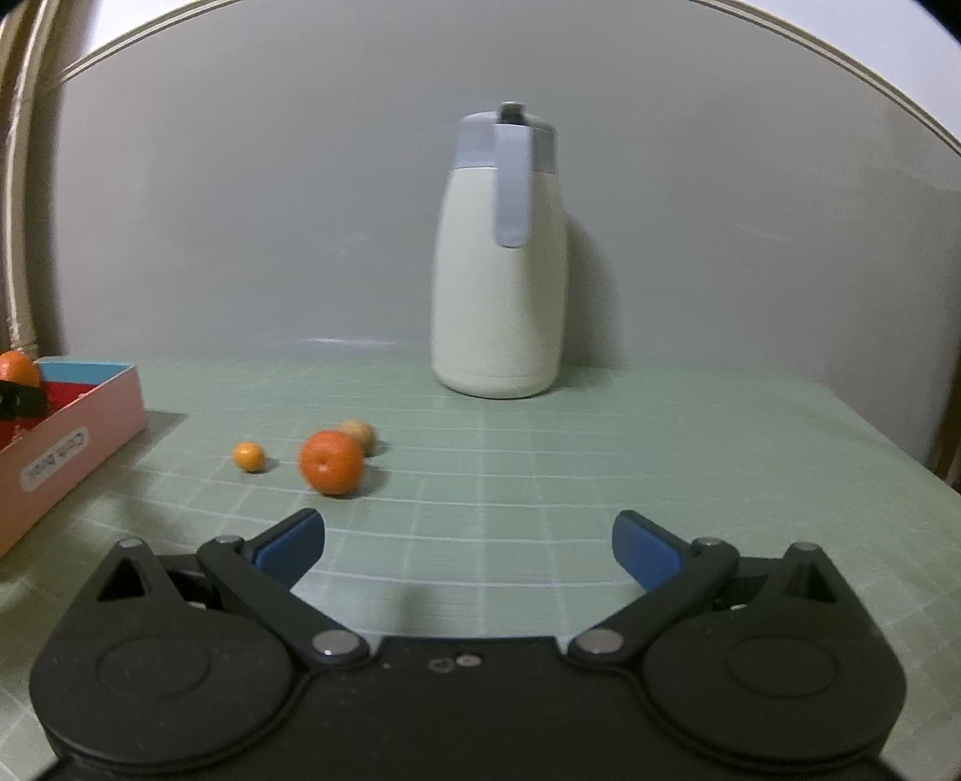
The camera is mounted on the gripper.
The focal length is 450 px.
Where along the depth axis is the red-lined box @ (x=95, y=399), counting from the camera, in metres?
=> 0.257 metres
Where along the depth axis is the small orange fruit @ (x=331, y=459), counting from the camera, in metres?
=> 0.256 metres
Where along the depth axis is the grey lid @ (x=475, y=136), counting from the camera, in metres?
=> 0.351 metres
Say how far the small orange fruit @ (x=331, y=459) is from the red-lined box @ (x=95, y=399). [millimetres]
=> 212 millimetres
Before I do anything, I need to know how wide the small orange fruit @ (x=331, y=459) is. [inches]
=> 1.6 inches
